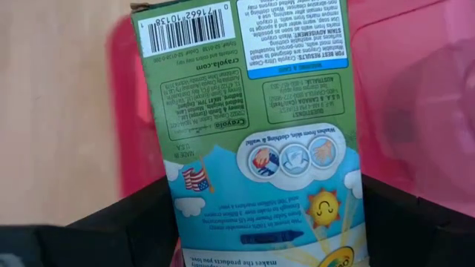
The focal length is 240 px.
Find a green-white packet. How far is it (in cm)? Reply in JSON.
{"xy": [255, 127], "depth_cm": 7.8}
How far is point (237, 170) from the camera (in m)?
0.079
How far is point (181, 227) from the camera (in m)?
0.083
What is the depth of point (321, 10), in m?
0.077
